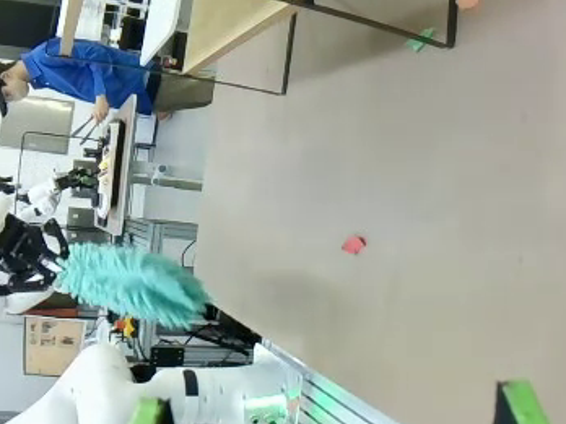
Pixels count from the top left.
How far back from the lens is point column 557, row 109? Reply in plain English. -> Point column 557, row 109 is at a depth of 40.2 cm.
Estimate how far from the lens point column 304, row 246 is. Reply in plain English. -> In this image, the depth of point column 304, row 246 is roughly 77.6 cm.
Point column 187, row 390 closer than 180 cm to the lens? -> Yep.
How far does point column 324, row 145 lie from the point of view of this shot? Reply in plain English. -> Relative to the camera, point column 324, row 145 sits at a depth of 75.3 cm.
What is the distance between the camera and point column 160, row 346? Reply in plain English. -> The photo places point column 160, row 346 at a depth of 246.1 cm.
